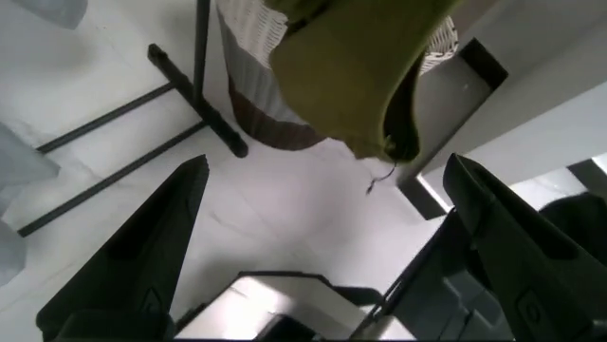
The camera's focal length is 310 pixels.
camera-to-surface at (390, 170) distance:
100.0 cm
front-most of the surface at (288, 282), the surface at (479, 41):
The surface at (288, 282)
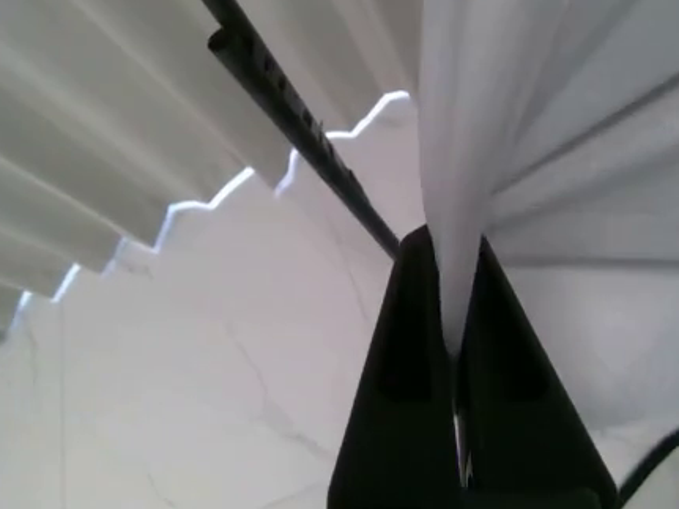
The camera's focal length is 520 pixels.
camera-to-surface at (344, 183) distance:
53.2 cm
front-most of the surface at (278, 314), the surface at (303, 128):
The surface at (303, 128)
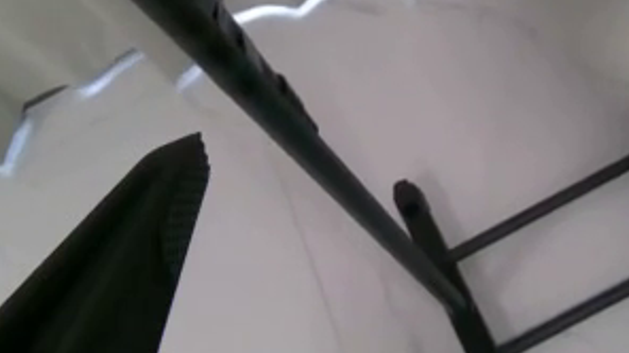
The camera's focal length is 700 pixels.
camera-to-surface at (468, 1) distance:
108.1 cm
